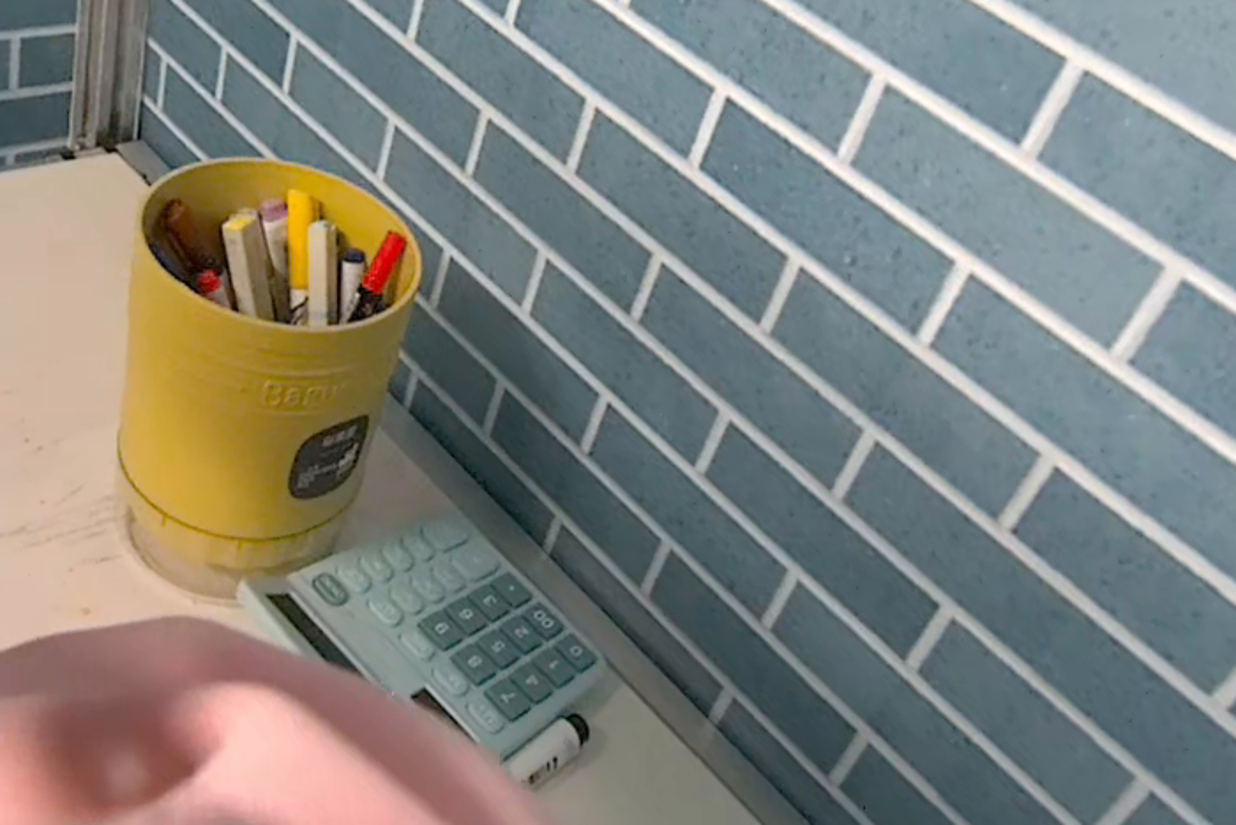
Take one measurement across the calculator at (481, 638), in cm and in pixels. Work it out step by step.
True size ≈ 13.8 cm
Edges: (330, 556), (594, 699)
Size in pixels = √((594 - 330)² + (699 - 556)²) = 300 px
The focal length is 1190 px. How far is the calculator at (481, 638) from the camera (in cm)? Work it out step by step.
Depth = focal length × true size / size in pixels = 1190 × 13.8 / 300 = 54.7 cm
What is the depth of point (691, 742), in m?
0.592
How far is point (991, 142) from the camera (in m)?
0.440
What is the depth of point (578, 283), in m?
0.592
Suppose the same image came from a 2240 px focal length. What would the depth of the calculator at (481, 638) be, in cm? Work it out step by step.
Depth = focal length × true size / size in pixels = 2240 × 13.8 / 300 = 103.0 cm
